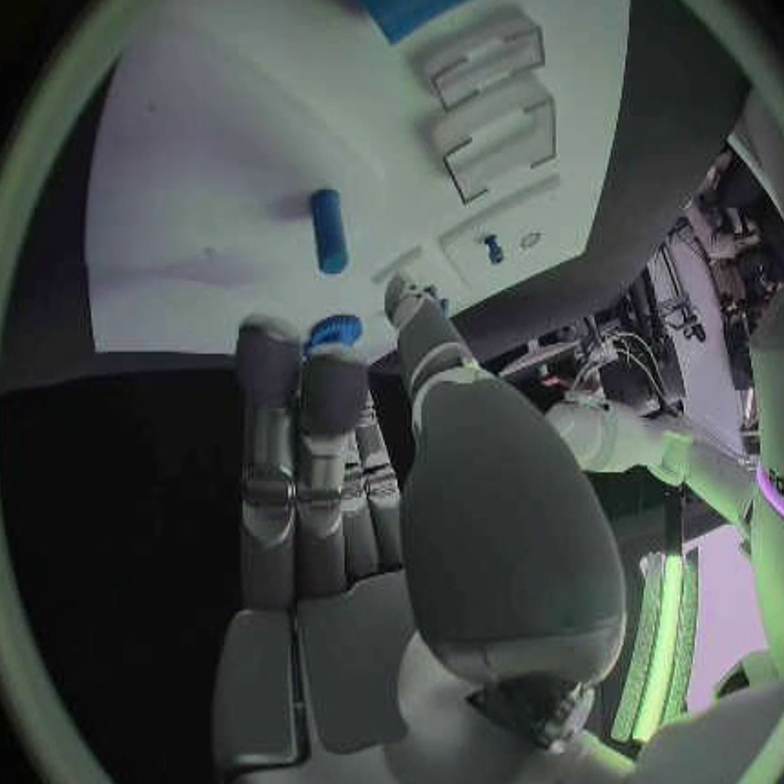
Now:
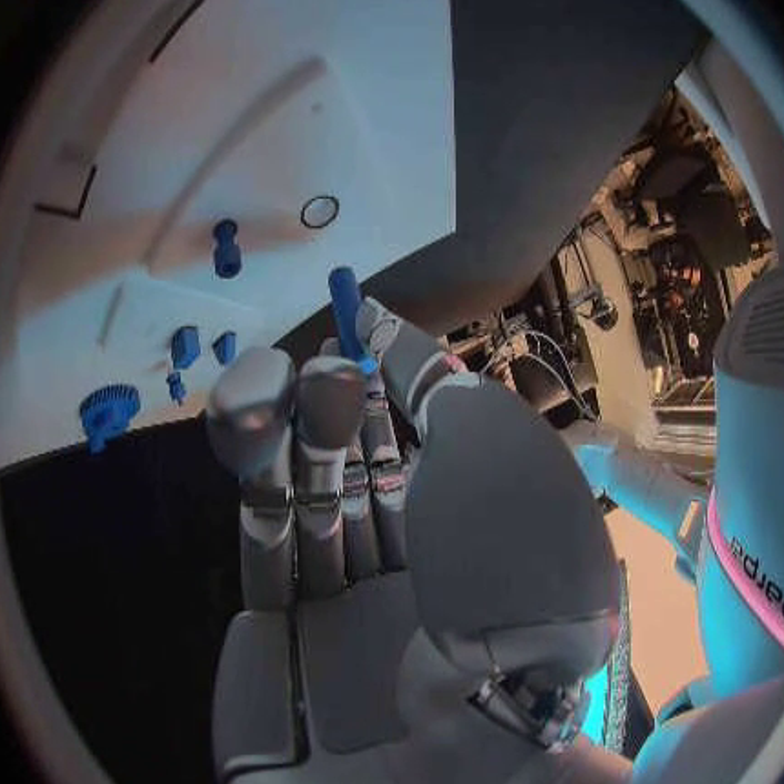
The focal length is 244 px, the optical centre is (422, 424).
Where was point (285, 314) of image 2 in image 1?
[472, 294]
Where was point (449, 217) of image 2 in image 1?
[580, 244]
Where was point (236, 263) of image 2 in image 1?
[498, 256]
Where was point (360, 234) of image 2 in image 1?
[535, 251]
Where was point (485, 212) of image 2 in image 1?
[601, 241]
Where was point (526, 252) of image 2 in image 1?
[623, 266]
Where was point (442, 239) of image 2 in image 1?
[572, 259]
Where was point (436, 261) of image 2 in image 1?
[565, 271]
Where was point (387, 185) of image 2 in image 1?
[557, 227]
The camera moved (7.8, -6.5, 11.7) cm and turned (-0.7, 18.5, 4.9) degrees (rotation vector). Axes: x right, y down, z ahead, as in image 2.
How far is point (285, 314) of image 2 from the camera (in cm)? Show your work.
Match in image 1: (472, 294)
Lens distortion: too large to triangulate
Estimated depth ≈ 19.1 cm
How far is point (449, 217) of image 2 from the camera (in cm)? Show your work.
Match in image 1: (580, 244)
Lens distortion: too large to triangulate
Estimated depth ≈ 17.7 cm
